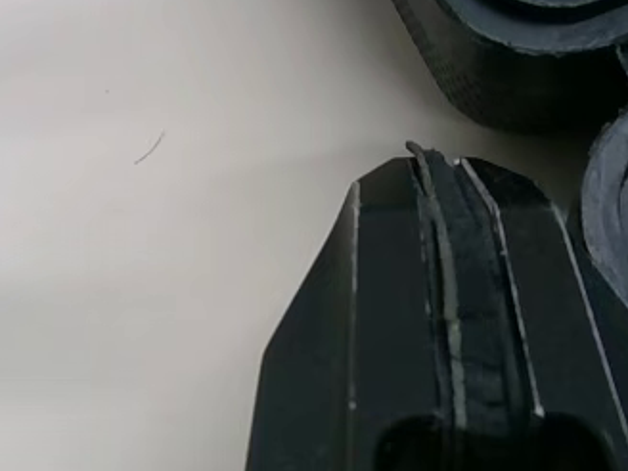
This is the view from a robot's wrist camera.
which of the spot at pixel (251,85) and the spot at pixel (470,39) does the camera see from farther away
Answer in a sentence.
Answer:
Ranking the spot at pixel (251,85) and the spot at pixel (470,39) by depth, the farther comes out as the spot at pixel (251,85).
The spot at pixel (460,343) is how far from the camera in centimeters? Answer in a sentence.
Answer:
The photo places the spot at pixel (460,343) at a depth of 6.0 centimeters.
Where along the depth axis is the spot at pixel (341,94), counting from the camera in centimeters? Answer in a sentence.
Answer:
Along the camera's viewing axis, the spot at pixel (341,94) is 12.1 centimeters out.
